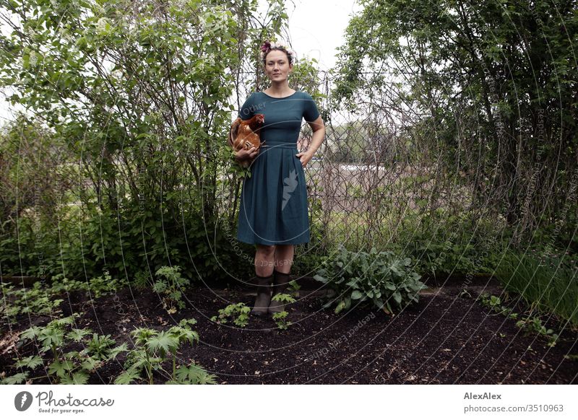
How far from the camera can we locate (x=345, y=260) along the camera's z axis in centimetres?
320

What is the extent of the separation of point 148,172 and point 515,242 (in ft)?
11.6

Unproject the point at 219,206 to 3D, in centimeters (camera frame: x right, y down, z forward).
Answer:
(-63, -3, 366)

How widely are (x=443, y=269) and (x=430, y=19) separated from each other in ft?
7.72

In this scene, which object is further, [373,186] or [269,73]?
[373,186]

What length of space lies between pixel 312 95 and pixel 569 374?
8.60 ft

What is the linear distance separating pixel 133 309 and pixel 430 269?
2619 mm

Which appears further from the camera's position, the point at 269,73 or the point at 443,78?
the point at 443,78

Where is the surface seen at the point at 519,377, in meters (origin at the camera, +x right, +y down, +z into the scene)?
(1.31, 0.96, 2.31)

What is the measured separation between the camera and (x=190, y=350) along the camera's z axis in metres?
2.60

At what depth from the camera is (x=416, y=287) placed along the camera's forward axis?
3.15m

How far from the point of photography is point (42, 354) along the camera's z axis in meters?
2.40

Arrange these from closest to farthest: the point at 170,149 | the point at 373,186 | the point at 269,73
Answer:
the point at 269,73 < the point at 170,149 < the point at 373,186

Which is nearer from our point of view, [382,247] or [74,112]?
[74,112]

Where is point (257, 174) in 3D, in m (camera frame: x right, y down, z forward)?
(-0.22, -0.25, 2.88)

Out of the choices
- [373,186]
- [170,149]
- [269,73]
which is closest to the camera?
[269,73]

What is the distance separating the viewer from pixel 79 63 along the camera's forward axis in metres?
3.01

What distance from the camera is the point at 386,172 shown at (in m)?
3.87

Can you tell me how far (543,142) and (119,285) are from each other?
408cm

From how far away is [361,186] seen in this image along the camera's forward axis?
389 cm

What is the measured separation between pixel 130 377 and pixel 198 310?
1.10 m

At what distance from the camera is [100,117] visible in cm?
327

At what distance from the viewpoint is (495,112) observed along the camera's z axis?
12.6 ft
